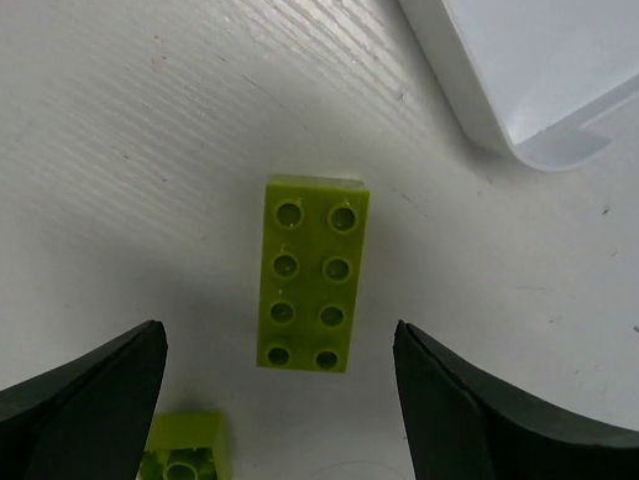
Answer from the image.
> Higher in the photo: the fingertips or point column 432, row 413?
the fingertips
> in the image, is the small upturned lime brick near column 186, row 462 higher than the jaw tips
no
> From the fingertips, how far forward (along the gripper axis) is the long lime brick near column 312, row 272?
0.6 in
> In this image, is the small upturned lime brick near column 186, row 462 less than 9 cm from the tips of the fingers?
yes
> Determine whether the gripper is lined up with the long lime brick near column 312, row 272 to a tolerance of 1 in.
yes
